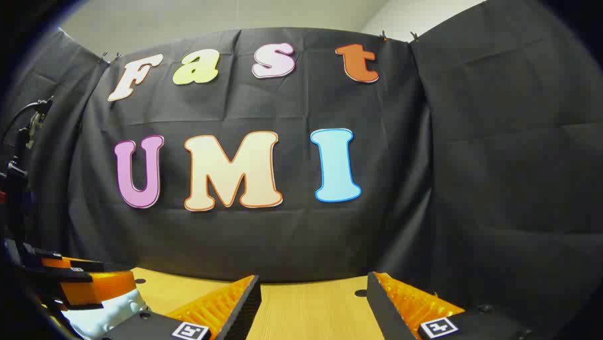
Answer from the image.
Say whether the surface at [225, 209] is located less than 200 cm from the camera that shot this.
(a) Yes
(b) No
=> a
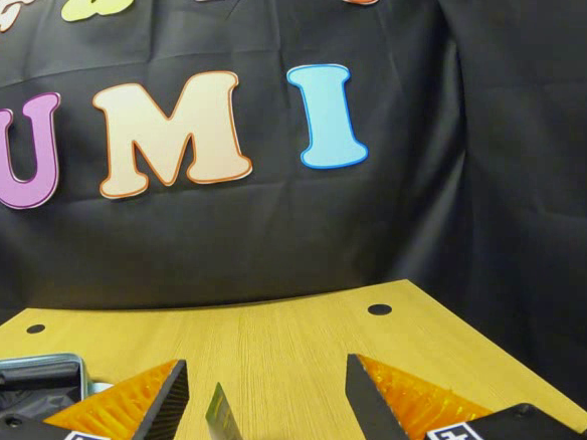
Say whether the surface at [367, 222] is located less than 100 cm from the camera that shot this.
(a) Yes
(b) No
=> a
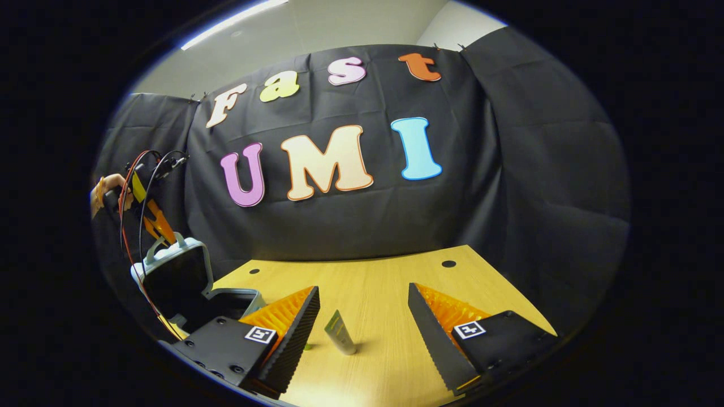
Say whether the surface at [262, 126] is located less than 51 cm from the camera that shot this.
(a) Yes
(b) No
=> b
